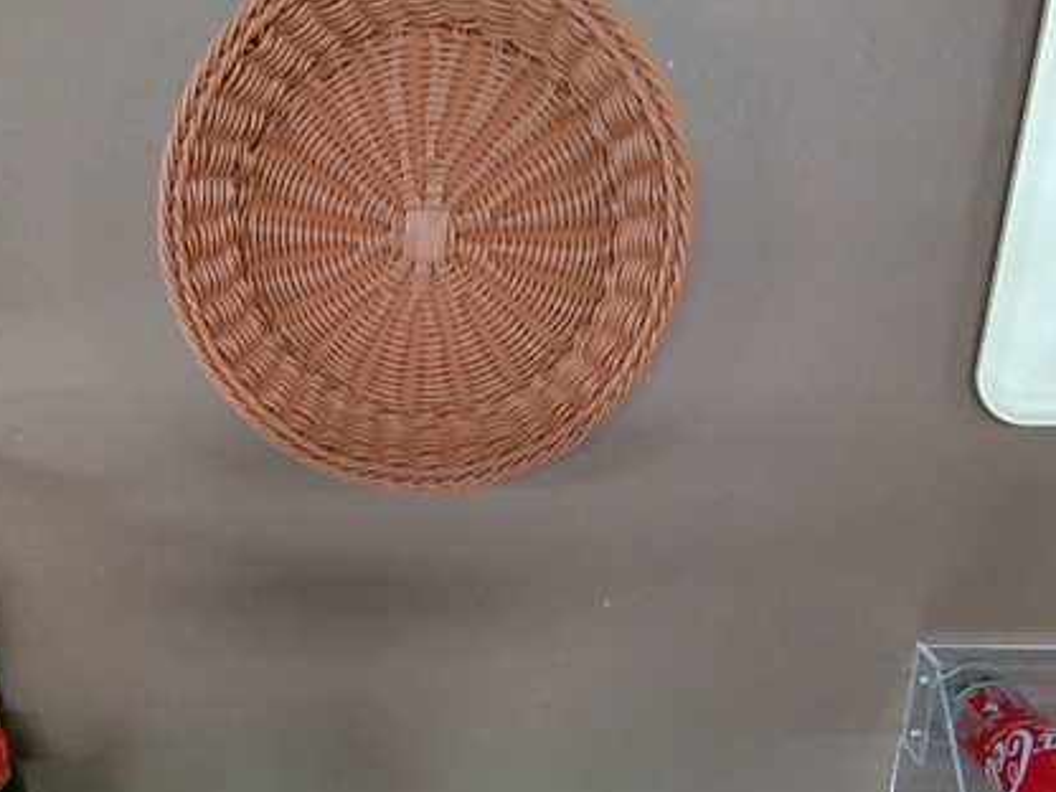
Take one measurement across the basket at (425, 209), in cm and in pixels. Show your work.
Real span ≈ 28.8 cm
Edges: (161, 209), (691, 209)
Span in pixels = 691 − 161 = 530 px
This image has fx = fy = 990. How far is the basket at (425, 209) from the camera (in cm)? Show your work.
Distance = focal length × real span ÷ span in pixels = 990 × 28.8 ÷ 530 = 53.8 cm
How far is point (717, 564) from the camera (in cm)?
64.2
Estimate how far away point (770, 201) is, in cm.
56.4
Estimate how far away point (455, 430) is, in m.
0.60
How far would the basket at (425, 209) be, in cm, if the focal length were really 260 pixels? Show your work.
Distance = focal length × real span ÷ span in pixels = 260 × 28.8 ÷ 530 = 14.1 cm
